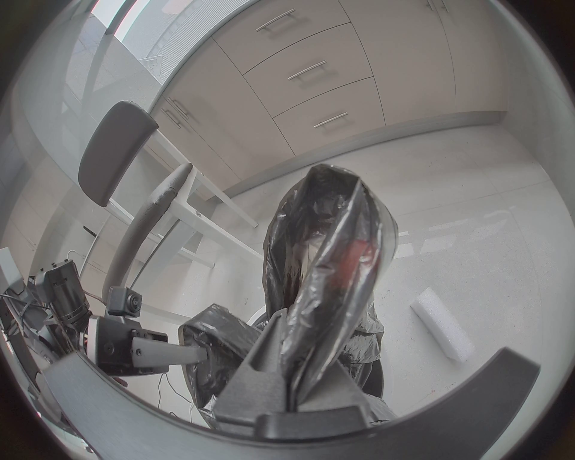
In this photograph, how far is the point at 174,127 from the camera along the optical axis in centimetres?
60.7

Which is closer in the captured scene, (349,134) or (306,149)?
(349,134)

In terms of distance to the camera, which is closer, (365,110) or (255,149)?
(365,110)

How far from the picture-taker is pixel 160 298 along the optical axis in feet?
3.079

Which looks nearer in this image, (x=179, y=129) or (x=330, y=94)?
(x=330, y=94)

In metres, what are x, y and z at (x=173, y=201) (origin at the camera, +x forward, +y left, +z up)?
(0.223, 0.194, 0.050)

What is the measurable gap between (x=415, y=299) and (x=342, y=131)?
685 millimetres

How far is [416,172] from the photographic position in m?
0.466

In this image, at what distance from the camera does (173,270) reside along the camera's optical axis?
102.5 centimetres

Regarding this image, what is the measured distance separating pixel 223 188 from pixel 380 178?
0.919m

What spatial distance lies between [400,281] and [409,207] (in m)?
0.246

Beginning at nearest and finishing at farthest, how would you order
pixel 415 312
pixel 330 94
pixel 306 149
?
pixel 415 312 < pixel 330 94 < pixel 306 149

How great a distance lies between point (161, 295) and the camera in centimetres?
94.9

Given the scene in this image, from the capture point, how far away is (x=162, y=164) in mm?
809

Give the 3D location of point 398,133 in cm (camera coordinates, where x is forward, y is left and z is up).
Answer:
(57.2, -53.8, 47.0)

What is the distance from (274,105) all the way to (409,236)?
0.697 metres

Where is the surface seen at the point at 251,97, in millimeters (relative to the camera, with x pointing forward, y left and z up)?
(507, 150, 552)

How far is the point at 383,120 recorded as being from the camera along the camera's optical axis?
0.510 metres

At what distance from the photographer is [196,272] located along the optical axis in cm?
84.4

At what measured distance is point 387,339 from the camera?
0.930 ft

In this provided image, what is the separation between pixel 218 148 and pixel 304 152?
0.462 metres

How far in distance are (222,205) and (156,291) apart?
3.154 feet

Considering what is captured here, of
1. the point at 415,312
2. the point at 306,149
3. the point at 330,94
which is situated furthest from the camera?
the point at 306,149
